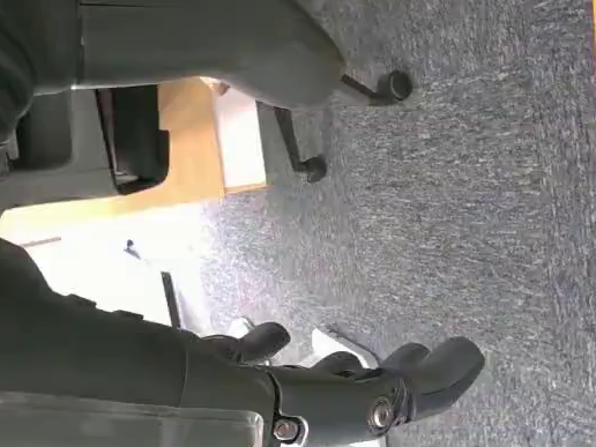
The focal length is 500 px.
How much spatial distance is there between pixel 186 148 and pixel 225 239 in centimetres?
56.2

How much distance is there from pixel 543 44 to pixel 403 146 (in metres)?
0.351

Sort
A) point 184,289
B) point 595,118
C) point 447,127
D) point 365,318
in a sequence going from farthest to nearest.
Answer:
point 184,289
point 365,318
point 447,127
point 595,118

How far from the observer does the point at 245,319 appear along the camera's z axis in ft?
6.422

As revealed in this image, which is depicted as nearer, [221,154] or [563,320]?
[563,320]

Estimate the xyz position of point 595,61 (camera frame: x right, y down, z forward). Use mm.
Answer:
(407, -222, 650)

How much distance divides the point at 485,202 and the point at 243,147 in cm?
86.8

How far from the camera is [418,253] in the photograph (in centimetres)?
103.4

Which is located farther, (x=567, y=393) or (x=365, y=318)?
(x=365, y=318)

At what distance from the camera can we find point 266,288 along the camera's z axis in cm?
173.2

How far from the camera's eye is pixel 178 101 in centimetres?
142.7

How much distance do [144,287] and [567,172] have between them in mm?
3084

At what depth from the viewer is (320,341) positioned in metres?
1.470

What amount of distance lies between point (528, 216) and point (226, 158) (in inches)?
38.58

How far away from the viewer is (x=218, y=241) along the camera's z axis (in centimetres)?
202.7

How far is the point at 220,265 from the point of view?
208.2cm

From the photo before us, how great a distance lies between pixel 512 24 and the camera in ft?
2.448

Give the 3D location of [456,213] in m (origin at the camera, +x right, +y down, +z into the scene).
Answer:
(0.301, -0.020, 0.924)

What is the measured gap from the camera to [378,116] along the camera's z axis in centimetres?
105.6

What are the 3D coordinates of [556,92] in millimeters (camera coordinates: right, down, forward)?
(382, -193, 708)

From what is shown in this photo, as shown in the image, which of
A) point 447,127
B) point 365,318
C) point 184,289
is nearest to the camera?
point 447,127

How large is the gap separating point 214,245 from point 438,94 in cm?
136.9

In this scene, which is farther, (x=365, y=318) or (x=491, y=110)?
(x=365, y=318)
